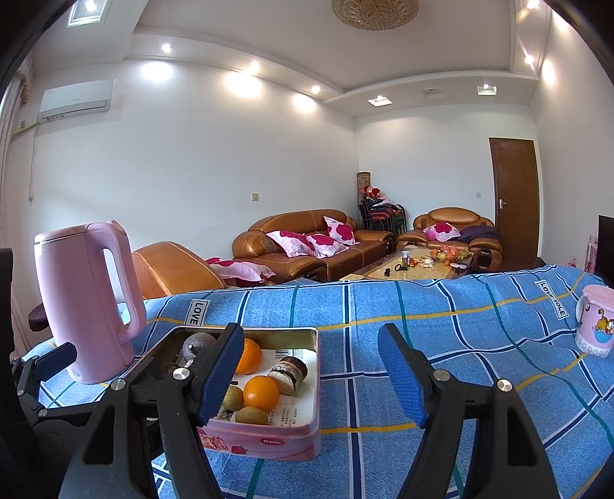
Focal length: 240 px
> How far into the scene is point x=259, y=161, counting from the camera? Answer in a sentence.
I'd estimate 267 cm.
> Distance from point x=213, y=224 to point x=443, y=116? Tell me briefly.
Roughly 412 cm.
> What's the camera's distance to point x=298, y=83? Tell me briefly.
Around 270 cm.
> Compared with point x=212, y=300, is point x=328, y=209 closer to the camera? Answer yes or no.
no
> What's the distance to point x=443, y=116 from the camera position? Tell me briefly.
Somewhere near 307 cm.
> 500 cm: is point x=259, y=154 farther than that from the camera? Answer yes or no.
no
